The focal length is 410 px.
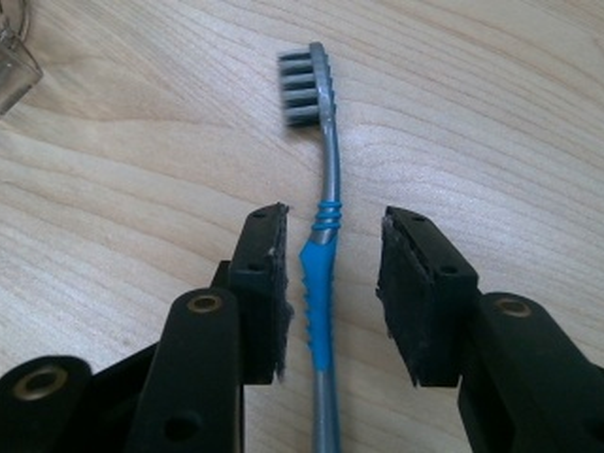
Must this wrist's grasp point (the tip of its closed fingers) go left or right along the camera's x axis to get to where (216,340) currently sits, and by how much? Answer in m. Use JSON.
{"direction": "left", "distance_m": 0.022}

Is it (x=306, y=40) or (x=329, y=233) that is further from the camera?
(x=306, y=40)

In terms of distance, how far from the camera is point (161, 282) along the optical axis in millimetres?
135

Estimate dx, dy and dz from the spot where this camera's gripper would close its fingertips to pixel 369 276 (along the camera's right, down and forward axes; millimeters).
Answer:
(14, 10, 23)

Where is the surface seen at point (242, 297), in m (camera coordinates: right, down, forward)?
(-0.011, 0.013, 0.076)

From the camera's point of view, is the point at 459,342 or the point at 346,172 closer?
the point at 459,342

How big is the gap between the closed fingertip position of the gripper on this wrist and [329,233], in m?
0.016

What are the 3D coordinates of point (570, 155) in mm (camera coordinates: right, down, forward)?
(94, -25, 143)

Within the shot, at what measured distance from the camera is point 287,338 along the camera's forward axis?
0.132m

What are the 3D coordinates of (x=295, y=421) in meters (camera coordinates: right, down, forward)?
(-0.002, 0.061, 0.128)

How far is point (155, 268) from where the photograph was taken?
13.6 centimetres

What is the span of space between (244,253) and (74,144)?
0.098 meters

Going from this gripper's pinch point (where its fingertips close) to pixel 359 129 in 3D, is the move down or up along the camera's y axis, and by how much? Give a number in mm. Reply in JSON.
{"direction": "up", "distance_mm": 41}

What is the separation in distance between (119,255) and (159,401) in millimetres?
96

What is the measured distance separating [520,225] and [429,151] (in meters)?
0.039

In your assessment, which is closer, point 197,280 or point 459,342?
point 459,342

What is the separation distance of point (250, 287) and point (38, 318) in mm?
97

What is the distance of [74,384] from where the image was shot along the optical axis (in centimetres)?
5.6

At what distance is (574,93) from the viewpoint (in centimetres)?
14.6

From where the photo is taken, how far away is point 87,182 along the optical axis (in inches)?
5.53

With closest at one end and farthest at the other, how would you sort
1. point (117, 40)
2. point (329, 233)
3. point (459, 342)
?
point (459, 342)
point (329, 233)
point (117, 40)

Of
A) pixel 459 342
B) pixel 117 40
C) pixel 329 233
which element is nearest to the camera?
pixel 459 342

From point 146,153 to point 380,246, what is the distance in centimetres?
8.6

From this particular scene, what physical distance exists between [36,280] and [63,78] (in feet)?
0.237

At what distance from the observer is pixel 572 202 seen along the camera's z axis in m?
0.140

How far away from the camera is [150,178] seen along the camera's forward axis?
0.141 m

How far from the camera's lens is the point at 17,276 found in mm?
135
